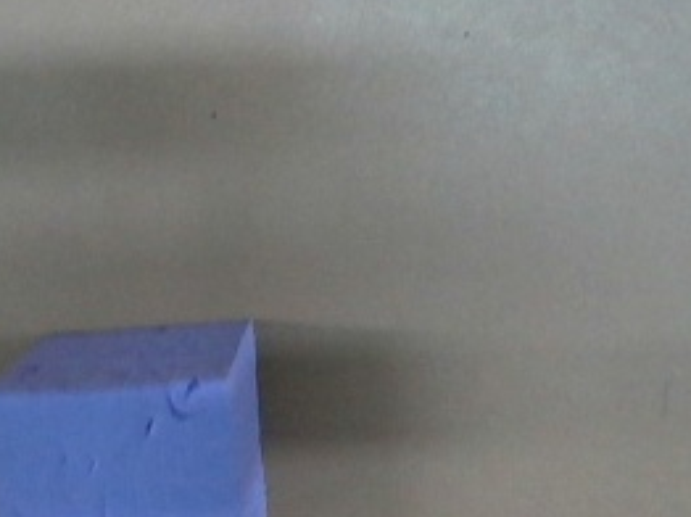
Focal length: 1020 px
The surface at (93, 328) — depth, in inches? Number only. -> 11.8
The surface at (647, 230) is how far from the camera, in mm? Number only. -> 297
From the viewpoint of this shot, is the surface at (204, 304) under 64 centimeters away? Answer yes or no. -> yes
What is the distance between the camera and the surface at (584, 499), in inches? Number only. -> 12.3
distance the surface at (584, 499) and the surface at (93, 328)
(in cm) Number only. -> 15.5
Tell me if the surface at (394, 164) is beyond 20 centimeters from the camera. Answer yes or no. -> yes
